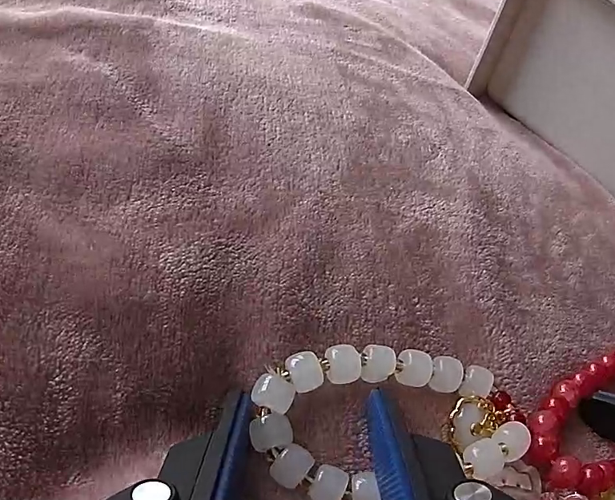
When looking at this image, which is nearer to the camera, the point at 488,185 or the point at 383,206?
the point at 383,206

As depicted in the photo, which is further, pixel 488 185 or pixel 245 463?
pixel 488 185

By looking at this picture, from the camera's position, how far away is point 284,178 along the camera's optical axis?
160mm

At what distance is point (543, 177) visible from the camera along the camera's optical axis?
213 mm

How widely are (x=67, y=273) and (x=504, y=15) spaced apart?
0.242 m

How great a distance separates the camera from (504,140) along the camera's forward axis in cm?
22.3

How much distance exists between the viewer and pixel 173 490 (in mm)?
74

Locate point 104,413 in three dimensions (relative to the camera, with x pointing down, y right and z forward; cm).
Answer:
(3.6, -4.5, 9.9)

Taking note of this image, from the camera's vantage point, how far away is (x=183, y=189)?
14.6 cm

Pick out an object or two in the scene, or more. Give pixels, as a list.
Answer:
- white bead bracelet (363, 419)

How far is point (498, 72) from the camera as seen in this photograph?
260 millimetres

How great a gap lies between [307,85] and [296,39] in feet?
0.146

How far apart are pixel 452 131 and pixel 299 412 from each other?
15.1cm

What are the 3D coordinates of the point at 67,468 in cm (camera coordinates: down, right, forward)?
(4.6, -5.1, 8.8)

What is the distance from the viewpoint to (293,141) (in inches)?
6.83

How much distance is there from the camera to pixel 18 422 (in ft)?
0.295

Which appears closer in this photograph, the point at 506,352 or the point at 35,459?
the point at 35,459

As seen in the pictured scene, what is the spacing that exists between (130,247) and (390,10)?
260 mm
